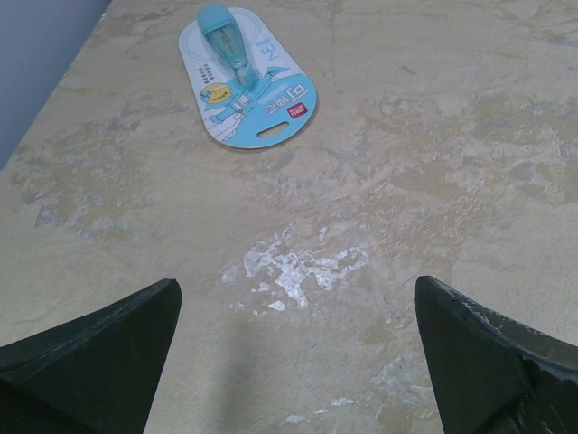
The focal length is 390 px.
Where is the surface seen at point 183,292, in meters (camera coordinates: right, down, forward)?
(-0.055, 0.040, 0.210)

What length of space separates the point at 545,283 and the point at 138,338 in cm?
17.6

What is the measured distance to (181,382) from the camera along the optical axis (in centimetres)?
18.6

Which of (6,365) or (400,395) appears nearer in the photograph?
(6,365)

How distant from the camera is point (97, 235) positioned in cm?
24.1

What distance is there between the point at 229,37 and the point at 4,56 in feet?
0.624

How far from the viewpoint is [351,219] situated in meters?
0.213

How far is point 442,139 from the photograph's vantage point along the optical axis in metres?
0.229

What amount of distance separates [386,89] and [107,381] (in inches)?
9.15

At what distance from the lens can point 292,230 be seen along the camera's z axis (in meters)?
0.217

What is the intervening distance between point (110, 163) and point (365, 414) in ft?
0.731

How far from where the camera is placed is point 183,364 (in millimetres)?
190

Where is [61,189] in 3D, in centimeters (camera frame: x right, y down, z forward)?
(-15.0, -1.8, 26.7)

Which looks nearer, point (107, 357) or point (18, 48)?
point (107, 357)

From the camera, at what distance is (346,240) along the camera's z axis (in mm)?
207

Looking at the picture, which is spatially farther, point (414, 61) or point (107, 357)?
point (414, 61)

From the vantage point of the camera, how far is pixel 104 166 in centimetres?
27.0
